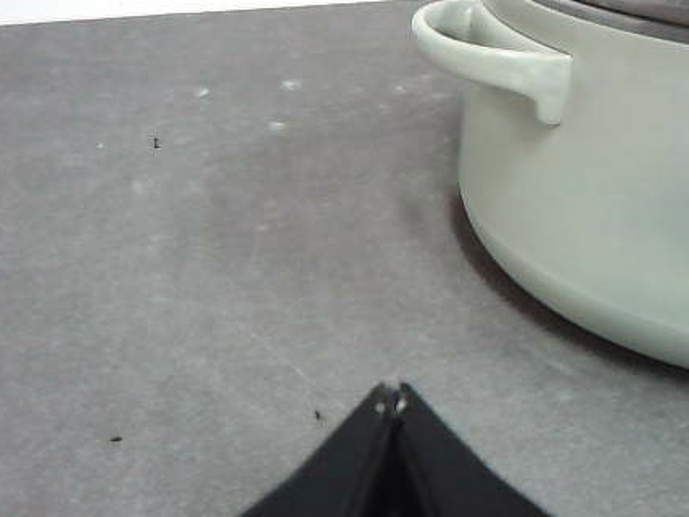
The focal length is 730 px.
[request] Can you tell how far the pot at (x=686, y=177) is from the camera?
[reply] Roughly 222 millimeters from the viewpoint.
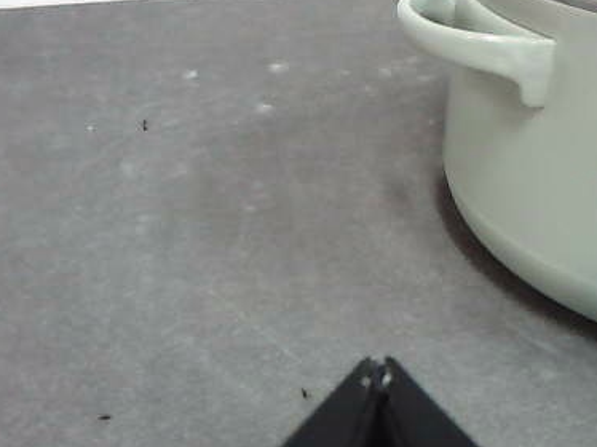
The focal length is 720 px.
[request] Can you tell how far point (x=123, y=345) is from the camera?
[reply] Roughly 307 millimeters from the viewpoint.
